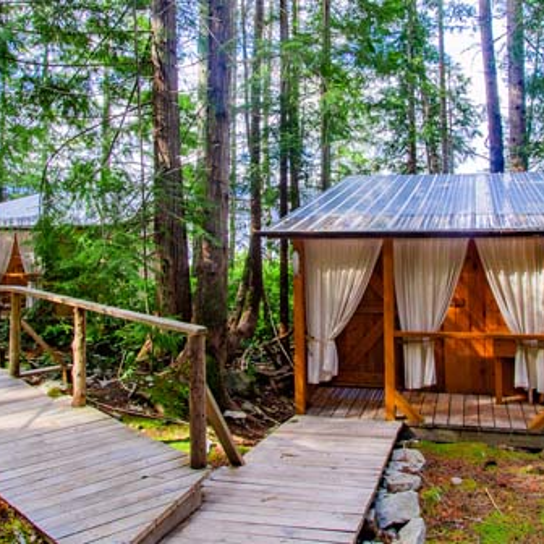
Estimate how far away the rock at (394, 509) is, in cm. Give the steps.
Edges: (374, 510), (420, 509)
Real span: about 32.5 cm
Span in the image = sqrt((420 - 374)^2 + (510 - 509)^2) = 46 px
Focal length: about 610 px
Depth = focal length * real span / span in the image = 610 * 32.5 / 46 = 431.0 cm
